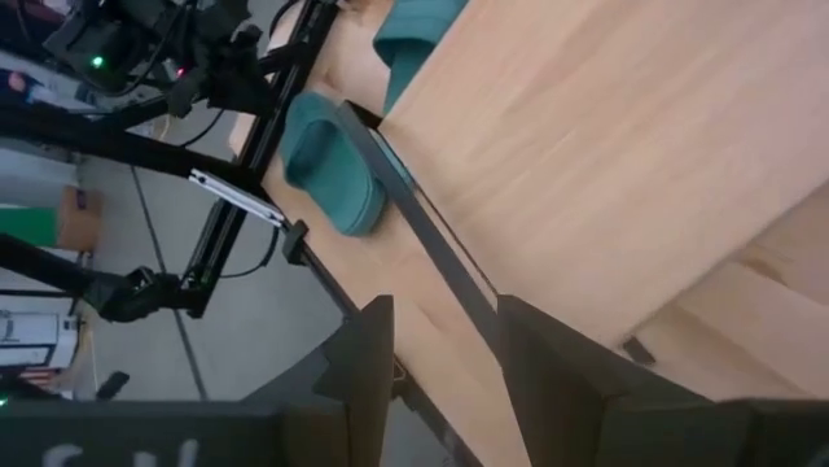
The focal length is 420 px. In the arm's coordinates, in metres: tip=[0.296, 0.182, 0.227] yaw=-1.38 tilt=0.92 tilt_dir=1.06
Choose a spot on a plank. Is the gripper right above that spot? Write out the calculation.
Plank: at (767, 318)
Going straight down, the gripper lands at: (597, 309)
Offset right in the image ~ 0.043 m
Offset up in the image ~ -0.005 m
Image right, in the arm's axes = (cos(yaw), sin(yaw)) = (cos(-1.38), sin(-1.38)) = (0.190, -0.982)
Image up, in the arm's axes = (-sin(yaw), cos(yaw)) = (0.982, 0.190)
Move = offset right * image right + offset up * image up = 0.043 * (0.190, -0.982) + (-0.005) * (0.982, 0.190) = (0.003, -0.043) m
New position = tip + move = (0.296, 0.182) + (0.003, -0.043) = (0.299, 0.139) m
Distance to move = sqrt(0.003**2 + (-0.043)**2) = 0.043 m
Lined up (within 0.02 m)? 0.043 >= 0.02, so no
